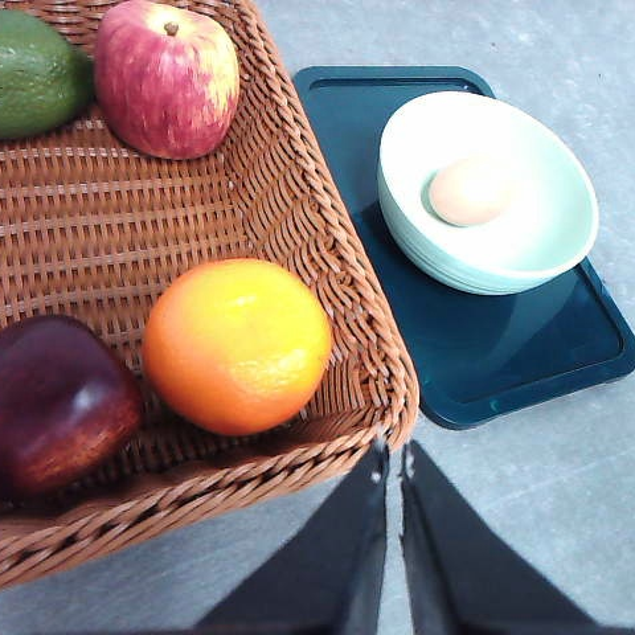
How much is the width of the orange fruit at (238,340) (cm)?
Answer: 7.3 centimeters
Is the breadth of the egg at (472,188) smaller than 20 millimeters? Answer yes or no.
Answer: No
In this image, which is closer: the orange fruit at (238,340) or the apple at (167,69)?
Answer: The orange fruit
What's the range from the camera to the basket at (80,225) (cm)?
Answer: 30.2 centimeters
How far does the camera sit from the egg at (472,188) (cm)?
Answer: 39.6 centimeters
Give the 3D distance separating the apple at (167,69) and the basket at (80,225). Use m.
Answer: 0.089 meters
